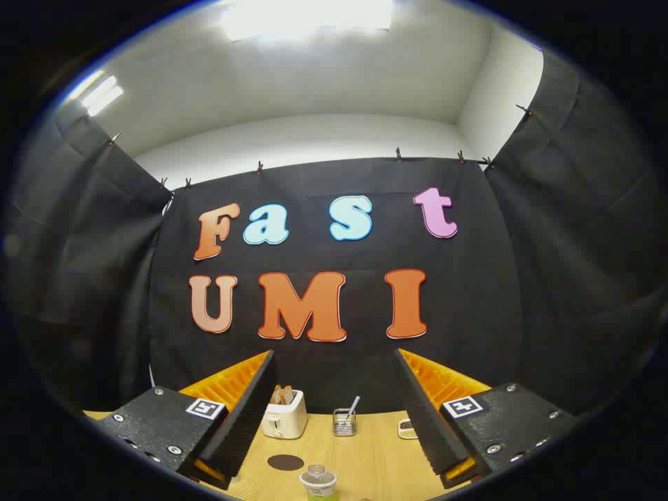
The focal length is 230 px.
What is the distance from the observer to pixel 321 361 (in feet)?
2.386

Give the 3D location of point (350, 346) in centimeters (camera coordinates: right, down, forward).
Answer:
(5.7, 38.7, 74.0)

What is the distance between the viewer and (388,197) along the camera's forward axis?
40.08 inches

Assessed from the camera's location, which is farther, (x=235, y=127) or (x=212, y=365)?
(x=235, y=127)

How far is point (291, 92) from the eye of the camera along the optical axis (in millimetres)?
1854

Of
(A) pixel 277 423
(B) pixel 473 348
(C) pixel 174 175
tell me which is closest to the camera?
(A) pixel 277 423

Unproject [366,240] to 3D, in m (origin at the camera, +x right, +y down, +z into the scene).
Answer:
(0.131, -0.048, 0.918)

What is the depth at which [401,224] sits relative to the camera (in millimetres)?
939

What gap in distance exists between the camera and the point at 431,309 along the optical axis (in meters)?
0.762

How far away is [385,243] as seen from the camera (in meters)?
0.904

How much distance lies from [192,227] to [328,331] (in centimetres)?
98.9

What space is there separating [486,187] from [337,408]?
55.21 inches

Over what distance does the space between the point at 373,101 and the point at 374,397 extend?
2.878m

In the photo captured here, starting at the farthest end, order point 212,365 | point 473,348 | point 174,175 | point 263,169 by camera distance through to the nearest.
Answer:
point 174,175 → point 263,169 → point 212,365 → point 473,348

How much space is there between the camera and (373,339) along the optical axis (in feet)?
2.429

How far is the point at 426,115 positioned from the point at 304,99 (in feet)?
4.707

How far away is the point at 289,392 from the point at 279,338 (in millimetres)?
241

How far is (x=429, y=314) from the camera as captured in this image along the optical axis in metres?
0.755

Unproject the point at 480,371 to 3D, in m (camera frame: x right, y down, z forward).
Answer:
(0.564, 0.524, 0.620)

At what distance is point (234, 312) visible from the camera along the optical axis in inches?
33.54

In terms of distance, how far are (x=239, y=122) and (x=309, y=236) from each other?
2330mm

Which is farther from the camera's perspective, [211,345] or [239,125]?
[239,125]

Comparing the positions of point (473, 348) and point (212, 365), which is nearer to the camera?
point (473, 348)
